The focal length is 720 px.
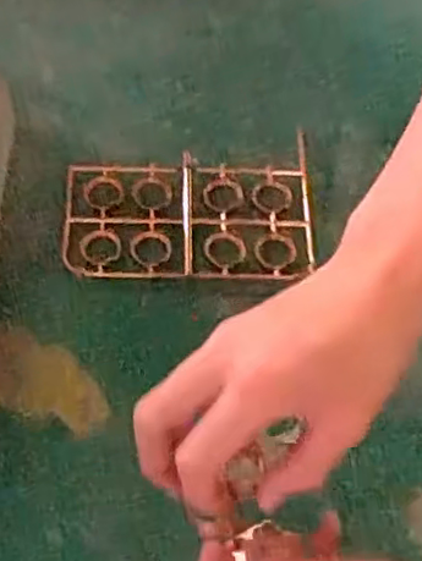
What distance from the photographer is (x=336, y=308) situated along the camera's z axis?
0.315 meters

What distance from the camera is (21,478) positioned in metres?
0.401

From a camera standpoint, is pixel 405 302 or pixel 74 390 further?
pixel 74 390

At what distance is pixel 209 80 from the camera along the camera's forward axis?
58.1 centimetres

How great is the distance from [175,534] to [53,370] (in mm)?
124

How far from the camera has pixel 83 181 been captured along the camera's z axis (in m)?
0.510

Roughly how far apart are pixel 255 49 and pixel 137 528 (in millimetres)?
385

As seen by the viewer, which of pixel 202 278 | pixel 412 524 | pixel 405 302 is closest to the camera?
pixel 405 302

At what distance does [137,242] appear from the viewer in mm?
493

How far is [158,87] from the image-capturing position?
0.576 m

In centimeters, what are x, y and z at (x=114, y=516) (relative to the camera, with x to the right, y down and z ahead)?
(-5.5, 13.5, 40.0)

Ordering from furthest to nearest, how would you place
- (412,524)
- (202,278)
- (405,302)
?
(202,278) > (412,524) > (405,302)

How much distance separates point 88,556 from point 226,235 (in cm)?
22.9

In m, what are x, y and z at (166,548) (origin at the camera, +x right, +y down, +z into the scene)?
(-0.025, 0.150, 0.396)

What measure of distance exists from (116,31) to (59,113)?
9.6cm

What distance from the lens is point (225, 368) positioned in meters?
0.307

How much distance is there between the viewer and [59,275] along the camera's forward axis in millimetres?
471

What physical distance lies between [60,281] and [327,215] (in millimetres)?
197

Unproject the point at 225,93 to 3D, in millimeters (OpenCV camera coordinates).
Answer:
(9, -142, 575)

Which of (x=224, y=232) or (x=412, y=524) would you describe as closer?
(x=412, y=524)

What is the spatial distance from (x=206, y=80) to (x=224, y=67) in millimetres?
19

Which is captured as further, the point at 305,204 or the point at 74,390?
the point at 305,204

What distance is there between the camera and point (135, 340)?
46.0 centimetres
